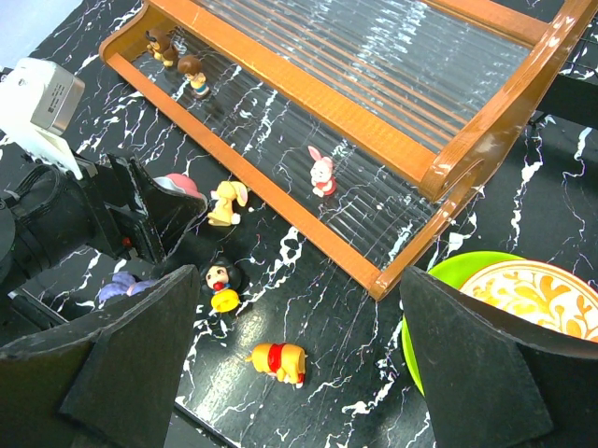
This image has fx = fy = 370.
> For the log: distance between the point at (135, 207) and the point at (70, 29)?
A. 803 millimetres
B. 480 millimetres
B
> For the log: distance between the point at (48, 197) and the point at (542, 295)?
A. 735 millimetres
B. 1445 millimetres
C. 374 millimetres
C
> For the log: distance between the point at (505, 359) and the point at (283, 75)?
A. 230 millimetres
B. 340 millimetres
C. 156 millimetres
A
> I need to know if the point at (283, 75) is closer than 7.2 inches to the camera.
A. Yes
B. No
B
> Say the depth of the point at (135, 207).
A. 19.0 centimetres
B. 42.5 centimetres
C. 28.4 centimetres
C
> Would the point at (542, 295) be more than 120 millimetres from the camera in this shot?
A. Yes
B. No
A
